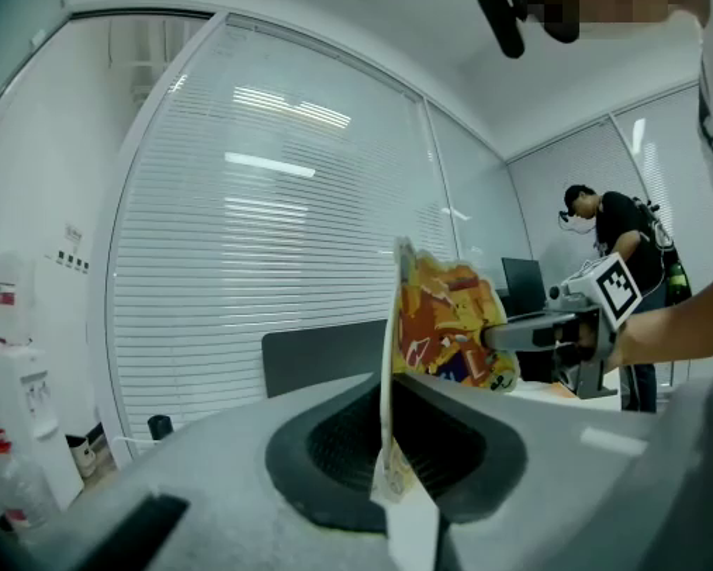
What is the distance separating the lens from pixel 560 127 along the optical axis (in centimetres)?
111.3

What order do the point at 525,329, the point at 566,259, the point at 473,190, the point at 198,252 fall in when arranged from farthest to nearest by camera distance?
1. the point at 566,259
2. the point at 473,190
3. the point at 198,252
4. the point at 525,329

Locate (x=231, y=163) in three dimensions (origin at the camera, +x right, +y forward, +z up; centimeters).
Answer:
(-36.9, 52.1, 33.8)

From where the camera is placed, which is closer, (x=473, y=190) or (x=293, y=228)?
(x=293, y=228)

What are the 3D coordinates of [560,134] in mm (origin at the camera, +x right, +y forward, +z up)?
(1844, 1134, 1399)

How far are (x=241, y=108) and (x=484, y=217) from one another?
55.50 inches

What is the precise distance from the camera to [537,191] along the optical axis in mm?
1493

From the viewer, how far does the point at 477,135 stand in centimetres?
142.3

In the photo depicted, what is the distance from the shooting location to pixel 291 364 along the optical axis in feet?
1.667

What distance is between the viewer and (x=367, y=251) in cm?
71.1

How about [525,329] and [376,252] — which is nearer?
[525,329]

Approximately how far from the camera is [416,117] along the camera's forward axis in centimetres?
101.2

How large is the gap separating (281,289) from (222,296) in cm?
14.9

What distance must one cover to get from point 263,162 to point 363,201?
14.02 inches

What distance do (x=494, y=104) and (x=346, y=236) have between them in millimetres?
2682

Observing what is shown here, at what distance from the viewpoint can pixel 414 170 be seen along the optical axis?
0.901 metres

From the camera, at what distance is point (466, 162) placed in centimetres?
120.7

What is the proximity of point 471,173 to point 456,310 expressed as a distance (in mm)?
1468

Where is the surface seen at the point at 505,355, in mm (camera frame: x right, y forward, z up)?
(168, 203, -84)

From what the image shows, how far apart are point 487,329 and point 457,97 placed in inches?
88.78

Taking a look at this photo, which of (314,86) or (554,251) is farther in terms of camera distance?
(554,251)

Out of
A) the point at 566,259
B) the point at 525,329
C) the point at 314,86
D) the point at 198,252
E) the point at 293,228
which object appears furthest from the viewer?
the point at 566,259

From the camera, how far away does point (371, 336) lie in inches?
24.71
